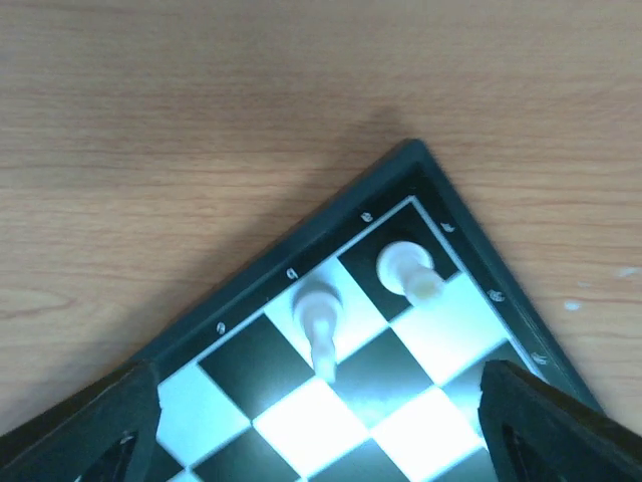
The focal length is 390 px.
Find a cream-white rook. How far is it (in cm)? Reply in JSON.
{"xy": [406, 271], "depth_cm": 11.7}
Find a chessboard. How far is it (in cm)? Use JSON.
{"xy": [275, 394], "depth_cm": 14.3}
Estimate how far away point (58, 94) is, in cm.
13.5
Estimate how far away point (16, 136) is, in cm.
13.8
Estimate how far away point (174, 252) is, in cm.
14.8
